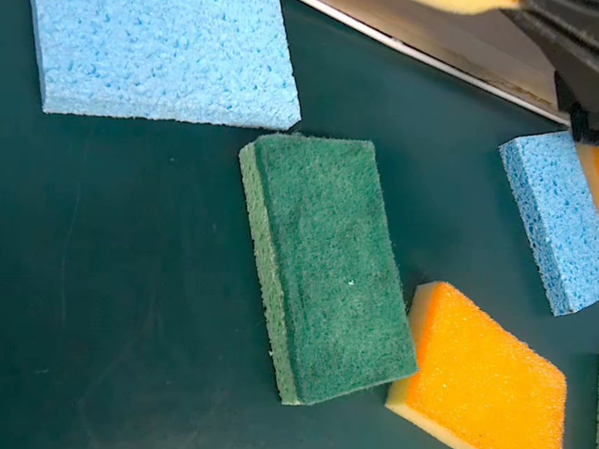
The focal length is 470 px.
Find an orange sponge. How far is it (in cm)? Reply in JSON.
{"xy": [482, 395], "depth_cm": 24.9}
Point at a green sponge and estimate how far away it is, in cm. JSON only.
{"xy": [341, 343], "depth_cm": 20.9}
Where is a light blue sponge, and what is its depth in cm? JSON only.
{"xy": [543, 167], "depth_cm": 32.9}
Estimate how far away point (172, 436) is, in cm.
18.7
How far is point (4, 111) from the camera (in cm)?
18.1
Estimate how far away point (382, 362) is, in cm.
21.8
